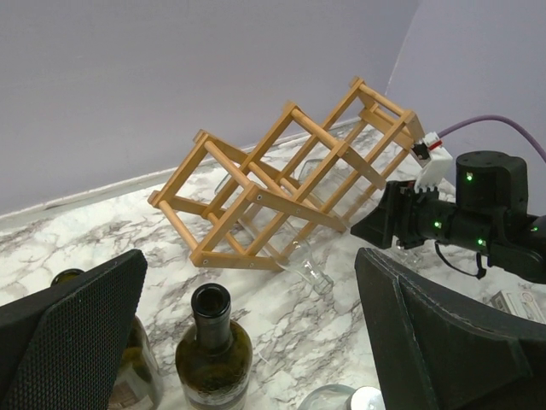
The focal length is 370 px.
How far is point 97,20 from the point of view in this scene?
52.0 centimetres

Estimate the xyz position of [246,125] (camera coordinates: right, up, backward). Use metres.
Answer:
(-0.059, 0.173, -0.813)

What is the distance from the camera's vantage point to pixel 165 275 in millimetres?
606

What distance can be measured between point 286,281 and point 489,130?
21.29 inches

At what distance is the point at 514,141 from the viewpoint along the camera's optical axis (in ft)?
2.433

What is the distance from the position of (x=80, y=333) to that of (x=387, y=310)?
88 millimetres

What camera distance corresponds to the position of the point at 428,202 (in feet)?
1.681

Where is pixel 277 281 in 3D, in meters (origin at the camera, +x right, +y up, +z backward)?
(0.008, -0.129, -0.622)

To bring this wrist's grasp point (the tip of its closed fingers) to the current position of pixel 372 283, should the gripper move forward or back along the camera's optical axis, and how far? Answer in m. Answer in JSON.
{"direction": "back", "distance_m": 0.019}

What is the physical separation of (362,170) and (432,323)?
0.509m

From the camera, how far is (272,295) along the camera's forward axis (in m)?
0.604

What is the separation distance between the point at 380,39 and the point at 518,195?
0.560 metres

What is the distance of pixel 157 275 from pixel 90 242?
5.55 inches

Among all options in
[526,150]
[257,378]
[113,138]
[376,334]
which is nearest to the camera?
[376,334]

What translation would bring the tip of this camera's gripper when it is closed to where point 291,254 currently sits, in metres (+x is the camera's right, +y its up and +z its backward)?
(0.042, -0.067, -0.503)

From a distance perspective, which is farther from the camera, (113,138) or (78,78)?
(113,138)

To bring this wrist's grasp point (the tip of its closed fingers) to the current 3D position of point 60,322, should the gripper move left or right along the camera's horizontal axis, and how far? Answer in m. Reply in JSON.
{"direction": "left", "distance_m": 0.041}

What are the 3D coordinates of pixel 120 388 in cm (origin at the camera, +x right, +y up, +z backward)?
(-14.9, -17.9, -35.4)

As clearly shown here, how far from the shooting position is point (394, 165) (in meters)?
0.688

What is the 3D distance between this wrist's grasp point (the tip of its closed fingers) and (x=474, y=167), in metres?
0.367

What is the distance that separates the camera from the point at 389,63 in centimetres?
91.8

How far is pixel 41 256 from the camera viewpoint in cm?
60.4

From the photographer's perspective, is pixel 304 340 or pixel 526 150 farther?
pixel 526 150

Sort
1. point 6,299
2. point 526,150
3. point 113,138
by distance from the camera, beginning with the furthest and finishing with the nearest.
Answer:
point 526,150 → point 113,138 → point 6,299

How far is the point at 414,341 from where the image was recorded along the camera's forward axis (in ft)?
0.311

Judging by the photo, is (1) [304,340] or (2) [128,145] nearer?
(1) [304,340]

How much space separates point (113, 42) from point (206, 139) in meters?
0.231
